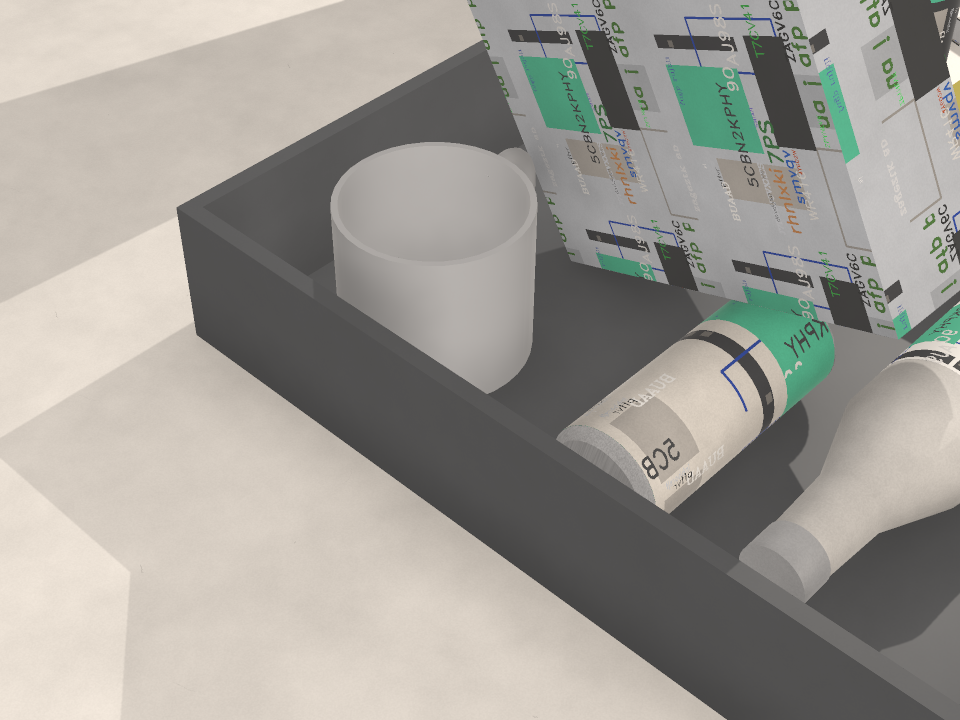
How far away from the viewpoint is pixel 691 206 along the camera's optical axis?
657 millimetres

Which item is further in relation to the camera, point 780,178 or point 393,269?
point 393,269

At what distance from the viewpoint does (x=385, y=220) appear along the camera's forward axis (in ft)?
2.375

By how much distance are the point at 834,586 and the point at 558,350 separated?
175 millimetres

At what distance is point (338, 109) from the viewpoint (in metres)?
0.875

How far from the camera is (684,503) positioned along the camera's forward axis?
65.1 centimetres

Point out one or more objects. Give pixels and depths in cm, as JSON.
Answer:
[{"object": "can", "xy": [703, 400], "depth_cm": 62.5}]

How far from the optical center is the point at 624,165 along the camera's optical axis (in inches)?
26.80

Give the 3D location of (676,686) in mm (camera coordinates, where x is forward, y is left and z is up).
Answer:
(586, -74, -124)

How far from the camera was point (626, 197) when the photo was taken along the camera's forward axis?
0.694 metres

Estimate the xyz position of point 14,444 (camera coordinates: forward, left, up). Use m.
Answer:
(0.679, 0.204, -0.037)

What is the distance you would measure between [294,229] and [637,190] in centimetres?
16.7

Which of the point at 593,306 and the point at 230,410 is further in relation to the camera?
the point at 593,306

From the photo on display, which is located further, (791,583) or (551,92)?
(551,92)

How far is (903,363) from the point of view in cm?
63.6

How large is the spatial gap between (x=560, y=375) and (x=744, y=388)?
0.334ft

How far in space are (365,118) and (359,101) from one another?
5.89 inches

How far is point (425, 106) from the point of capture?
76.5cm
